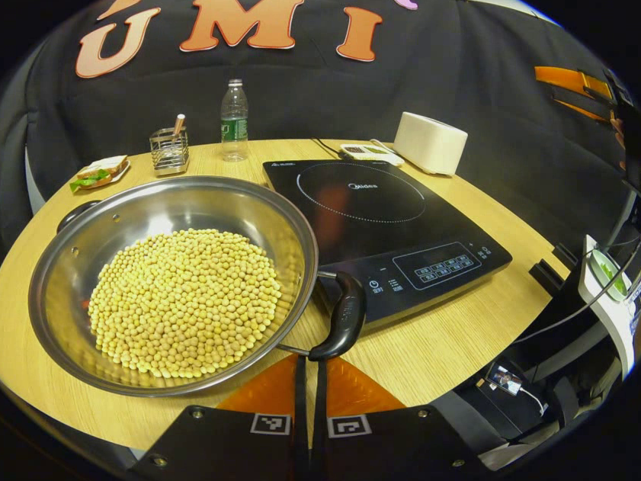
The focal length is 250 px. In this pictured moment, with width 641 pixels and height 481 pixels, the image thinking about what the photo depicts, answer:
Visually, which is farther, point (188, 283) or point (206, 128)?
point (206, 128)

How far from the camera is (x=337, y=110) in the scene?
71.8 centimetres

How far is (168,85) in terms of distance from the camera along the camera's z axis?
1.624 feet

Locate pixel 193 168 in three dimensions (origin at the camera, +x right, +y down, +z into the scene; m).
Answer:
(-0.286, -0.188, 0.478)

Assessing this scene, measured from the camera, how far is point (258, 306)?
0.20 m

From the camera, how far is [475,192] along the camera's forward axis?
564mm

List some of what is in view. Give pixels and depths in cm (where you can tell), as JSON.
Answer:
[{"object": "sandwich plate", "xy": [99, 172]}, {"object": "water bottle", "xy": [235, 120]}, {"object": "induction cooktop", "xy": [386, 234], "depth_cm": 26.6}, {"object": "wire holder", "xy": [170, 149]}, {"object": "wooden table", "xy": [453, 341], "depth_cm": 21.5}, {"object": "white toaster", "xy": [430, 142], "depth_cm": 53.6}]

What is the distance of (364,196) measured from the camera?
1.090 feet

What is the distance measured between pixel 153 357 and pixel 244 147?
1.703ft

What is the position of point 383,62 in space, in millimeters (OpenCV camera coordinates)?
(230, -693, 602)

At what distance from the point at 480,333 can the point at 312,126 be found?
796 millimetres

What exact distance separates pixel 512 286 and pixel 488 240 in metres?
0.10

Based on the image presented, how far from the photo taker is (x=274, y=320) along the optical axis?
0.19m

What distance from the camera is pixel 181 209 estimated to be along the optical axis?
0.885 ft

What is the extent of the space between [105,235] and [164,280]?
0.376 feet

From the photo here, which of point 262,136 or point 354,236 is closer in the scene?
point 354,236

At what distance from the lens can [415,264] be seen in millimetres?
232

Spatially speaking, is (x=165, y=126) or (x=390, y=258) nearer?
(x=390, y=258)
